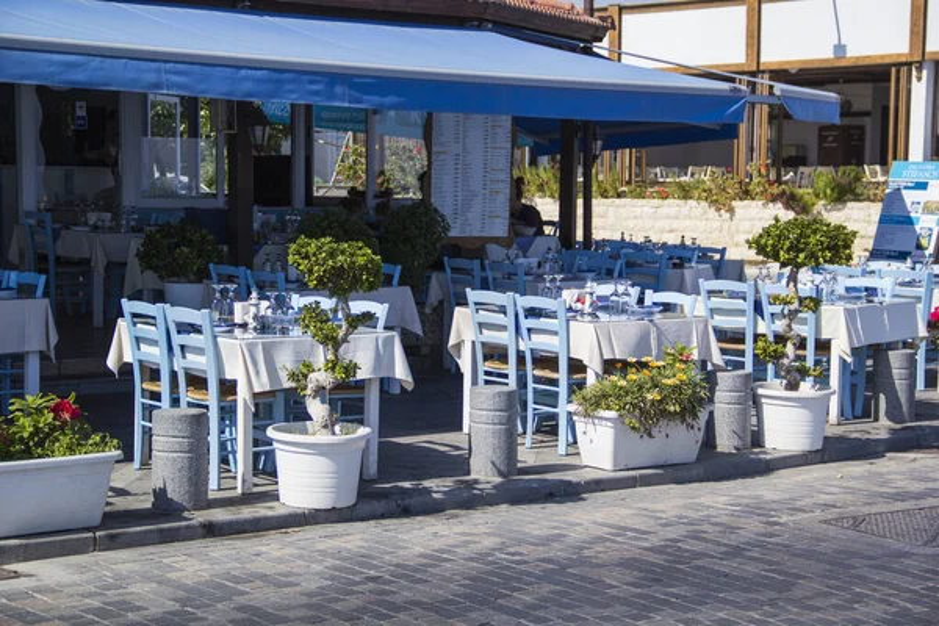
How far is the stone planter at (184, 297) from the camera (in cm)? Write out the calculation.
Edges: (164, 295), (205, 296)
Physical size ≈ 36.9 cm
Size in pixels = sqrt((205 - 164)^2 + (296 - 295)^2) = 41 px
Focal length ≈ 1470 px
Depth = focal length * physical size / size in pixels = 1470 * 36.9 / 41 = 1323.0 cm
